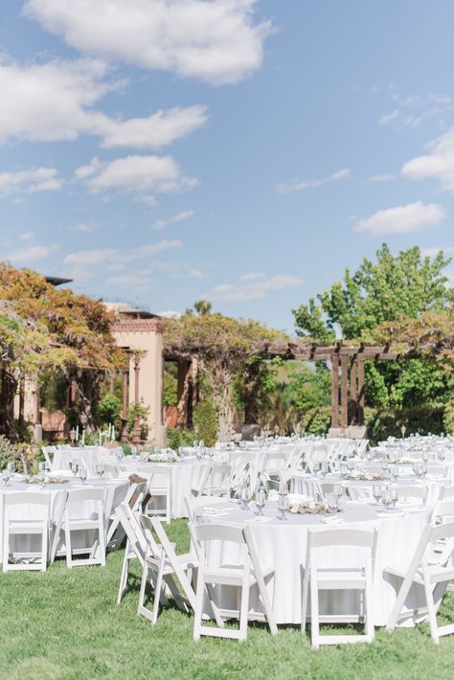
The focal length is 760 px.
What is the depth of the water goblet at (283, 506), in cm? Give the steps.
Edge pixels: (283, 494), (283, 518)
Physical size ≈ 17.2 cm
Apparent size = 518 - 494 = 24 px
Distance = focal length · physical size / apparent size = 760 · 17.2 / 24 = 544.7 cm
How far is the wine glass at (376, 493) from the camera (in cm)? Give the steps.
Edge pixels: (377, 484), (377, 503)
Physical size ≈ 14.6 cm
Apparent size = 503 - 484 = 19 px
Distance = focal length · physical size / apparent size = 760 · 14.6 / 19 = 584.0 cm
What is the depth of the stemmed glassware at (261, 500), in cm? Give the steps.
Edge pixels: (261, 488), (259, 515)
Physical size ≈ 19.8 cm
Apparent size = √((261 - 259)² + (515 - 488)²) = 27 px
Distance = focal length · physical size / apparent size = 760 · 19.8 / 27 = 557.3 cm
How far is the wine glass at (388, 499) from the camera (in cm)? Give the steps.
Edge pixels: (387, 486), (387, 510)
Physical size ≈ 17.8 cm
Apparent size = 510 - 486 = 24 px
Distance = focal length · physical size / apparent size = 760 · 17.8 / 24 = 563.7 cm
